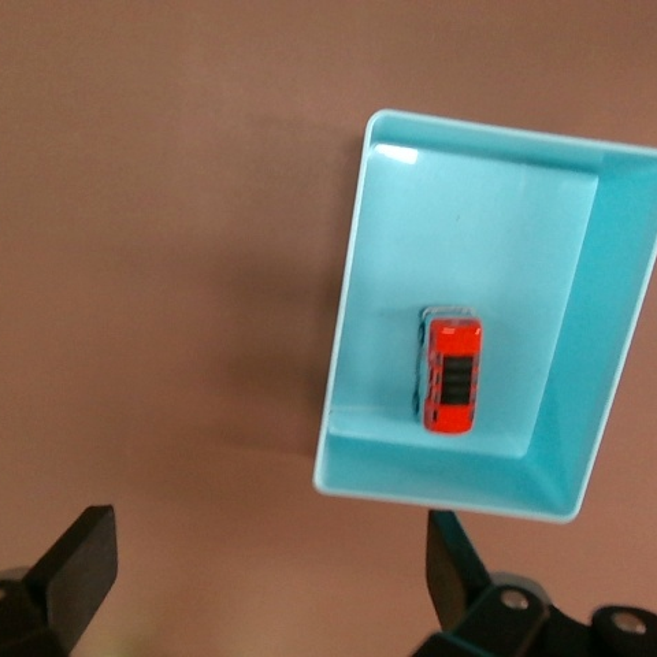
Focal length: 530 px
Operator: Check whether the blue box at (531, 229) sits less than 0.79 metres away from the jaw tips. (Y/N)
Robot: Y
